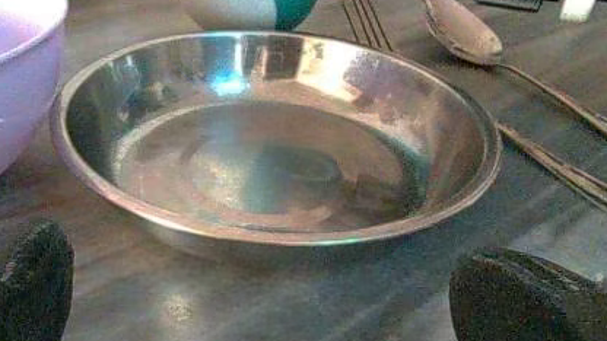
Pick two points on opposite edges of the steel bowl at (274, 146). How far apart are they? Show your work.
Physical size ≈ 14.8 cm
Edge pixels: (56, 146), (499, 146)
Apparent size = 499 − 56 = 443 px
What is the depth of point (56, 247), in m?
0.093
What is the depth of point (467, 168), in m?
0.207
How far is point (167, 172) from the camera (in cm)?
22.2
